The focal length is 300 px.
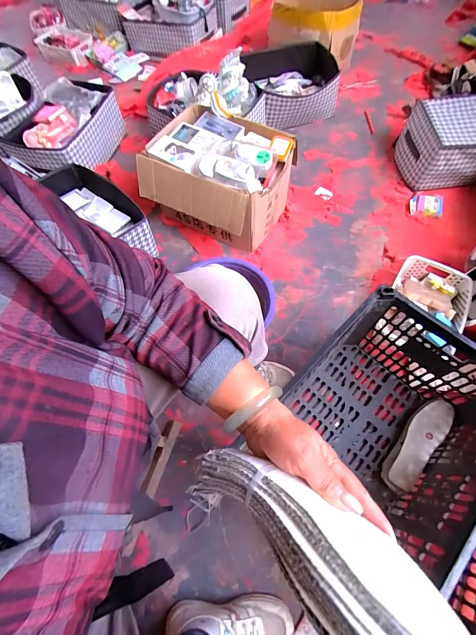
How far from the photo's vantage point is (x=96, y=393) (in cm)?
24.1

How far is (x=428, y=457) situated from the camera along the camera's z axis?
67.4cm

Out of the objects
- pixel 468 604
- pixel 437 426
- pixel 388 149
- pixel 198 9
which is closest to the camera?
pixel 468 604

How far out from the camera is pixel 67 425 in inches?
8.41

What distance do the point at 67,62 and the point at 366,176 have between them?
2.095 metres

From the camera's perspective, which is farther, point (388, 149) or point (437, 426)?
point (388, 149)

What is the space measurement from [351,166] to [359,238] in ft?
1.339

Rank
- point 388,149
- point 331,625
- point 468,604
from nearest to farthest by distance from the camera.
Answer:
point 331,625 < point 468,604 < point 388,149

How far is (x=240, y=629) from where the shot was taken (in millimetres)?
547

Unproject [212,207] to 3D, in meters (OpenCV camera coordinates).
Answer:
(-0.076, -0.320, 0.866)

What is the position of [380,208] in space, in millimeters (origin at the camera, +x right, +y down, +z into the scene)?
(536, -409, 1118)

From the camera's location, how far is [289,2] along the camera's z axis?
150.2cm

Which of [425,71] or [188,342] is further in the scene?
[425,71]

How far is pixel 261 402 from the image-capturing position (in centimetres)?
31.0

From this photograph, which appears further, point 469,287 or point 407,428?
point 469,287

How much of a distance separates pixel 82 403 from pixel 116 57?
7.953 feet

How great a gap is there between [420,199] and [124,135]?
1.385m

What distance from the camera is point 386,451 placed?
72.9 centimetres

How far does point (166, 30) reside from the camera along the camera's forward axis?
1.896m

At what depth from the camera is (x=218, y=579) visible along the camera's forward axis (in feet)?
2.087

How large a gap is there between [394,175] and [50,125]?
1413mm

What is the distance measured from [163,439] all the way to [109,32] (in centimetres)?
268.8

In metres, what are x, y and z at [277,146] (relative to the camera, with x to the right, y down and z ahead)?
(0.115, -0.494, 0.862)
